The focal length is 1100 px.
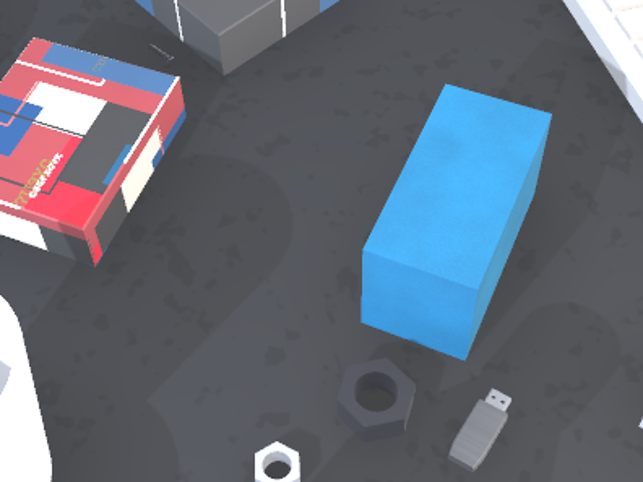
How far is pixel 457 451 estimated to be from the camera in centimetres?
40.6

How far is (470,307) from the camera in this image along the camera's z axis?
15.78 inches

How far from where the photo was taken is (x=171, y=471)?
0.407 m

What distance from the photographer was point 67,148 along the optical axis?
0.460 metres

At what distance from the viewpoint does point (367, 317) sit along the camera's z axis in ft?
1.434

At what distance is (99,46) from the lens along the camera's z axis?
1.751ft

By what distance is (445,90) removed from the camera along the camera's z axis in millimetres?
443

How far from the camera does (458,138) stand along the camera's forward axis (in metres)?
0.429

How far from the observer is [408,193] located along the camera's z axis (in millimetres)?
414
